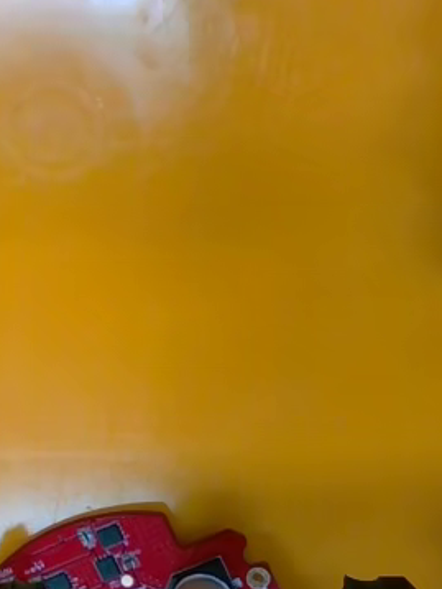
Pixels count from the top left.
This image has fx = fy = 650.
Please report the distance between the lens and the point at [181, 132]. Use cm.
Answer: 14.0
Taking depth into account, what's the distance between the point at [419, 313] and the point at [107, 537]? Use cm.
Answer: 9.5
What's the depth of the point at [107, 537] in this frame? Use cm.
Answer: 16.3
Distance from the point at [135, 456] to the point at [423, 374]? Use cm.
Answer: 7.3
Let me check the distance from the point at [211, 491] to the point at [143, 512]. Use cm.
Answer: 1.8
